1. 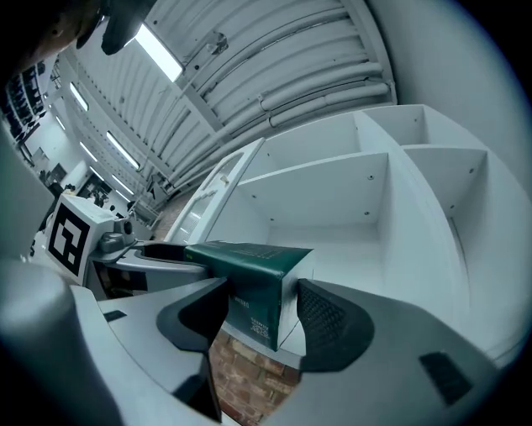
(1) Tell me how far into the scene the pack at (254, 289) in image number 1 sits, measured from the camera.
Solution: About 7.9 centimetres.
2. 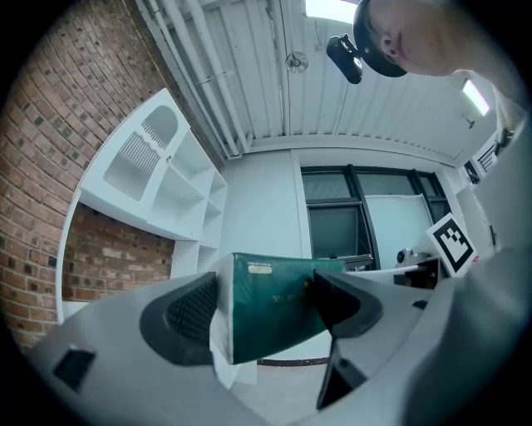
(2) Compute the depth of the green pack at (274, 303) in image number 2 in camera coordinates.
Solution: About 7.1 centimetres.
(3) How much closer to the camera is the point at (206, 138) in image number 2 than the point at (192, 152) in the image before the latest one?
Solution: 54.5 centimetres.
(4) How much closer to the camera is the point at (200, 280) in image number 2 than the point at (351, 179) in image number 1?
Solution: 18.0 centimetres.
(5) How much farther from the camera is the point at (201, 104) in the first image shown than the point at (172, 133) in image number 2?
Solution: 57.8 centimetres.
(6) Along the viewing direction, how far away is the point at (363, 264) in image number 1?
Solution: About 28.0 centimetres.
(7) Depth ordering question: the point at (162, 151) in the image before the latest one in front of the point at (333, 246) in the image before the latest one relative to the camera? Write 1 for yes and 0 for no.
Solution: 0
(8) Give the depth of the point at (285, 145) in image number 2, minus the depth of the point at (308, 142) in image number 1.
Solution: 117.5 centimetres.
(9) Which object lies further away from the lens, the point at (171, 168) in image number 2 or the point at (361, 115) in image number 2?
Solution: The point at (361, 115) in image number 2.
